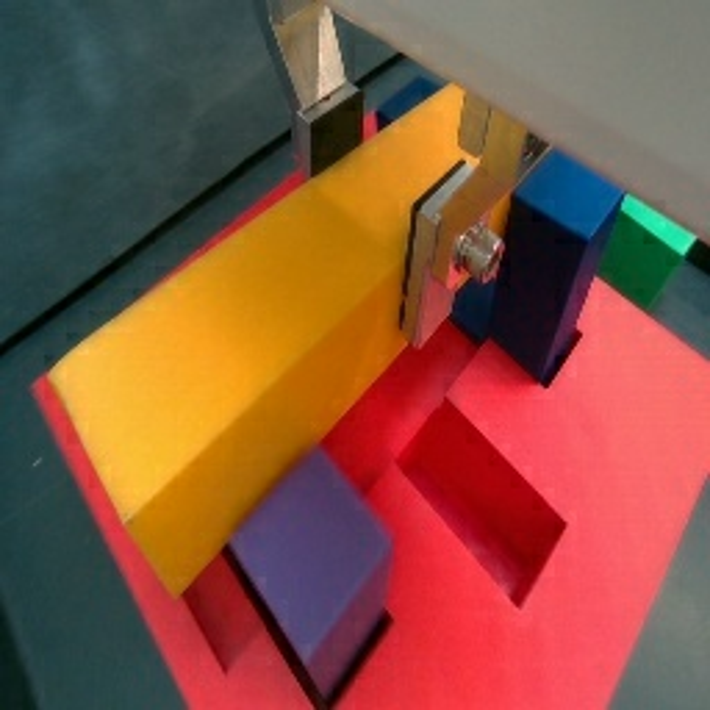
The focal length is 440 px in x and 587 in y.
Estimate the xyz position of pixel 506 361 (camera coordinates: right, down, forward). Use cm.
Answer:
(7.3, 0.1, 20.0)

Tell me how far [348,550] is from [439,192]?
0.235ft

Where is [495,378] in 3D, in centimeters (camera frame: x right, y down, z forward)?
(6.7, 0.7, 19.6)

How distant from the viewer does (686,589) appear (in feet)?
0.68

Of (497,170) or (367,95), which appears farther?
(367,95)

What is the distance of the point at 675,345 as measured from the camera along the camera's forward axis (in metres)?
0.20

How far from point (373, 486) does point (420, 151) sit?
9.7 centimetres

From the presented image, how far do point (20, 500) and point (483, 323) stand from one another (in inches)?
9.99

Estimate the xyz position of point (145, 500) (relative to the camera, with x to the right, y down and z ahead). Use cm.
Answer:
(-3.8, 2.0, 8.2)

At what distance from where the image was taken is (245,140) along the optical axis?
0.34m

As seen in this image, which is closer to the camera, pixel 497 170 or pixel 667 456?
pixel 497 170

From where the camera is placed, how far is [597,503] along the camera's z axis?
0.560ft

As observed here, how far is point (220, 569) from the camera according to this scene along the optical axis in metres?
0.17

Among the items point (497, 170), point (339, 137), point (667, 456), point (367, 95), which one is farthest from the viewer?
point (367, 95)

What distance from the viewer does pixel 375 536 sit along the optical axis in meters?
0.11

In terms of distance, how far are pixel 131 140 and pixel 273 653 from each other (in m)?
0.27

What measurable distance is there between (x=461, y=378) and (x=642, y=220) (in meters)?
0.15

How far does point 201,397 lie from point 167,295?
2.5 cm

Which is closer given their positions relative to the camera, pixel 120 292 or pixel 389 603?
pixel 389 603

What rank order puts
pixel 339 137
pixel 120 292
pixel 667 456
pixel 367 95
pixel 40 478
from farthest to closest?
1. pixel 367 95
2. pixel 120 292
3. pixel 40 478
4. pixel 667 456
5. pixel 339 137

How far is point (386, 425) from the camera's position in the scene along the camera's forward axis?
0.20 meters

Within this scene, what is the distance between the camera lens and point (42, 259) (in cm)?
27.6

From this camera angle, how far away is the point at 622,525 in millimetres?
167
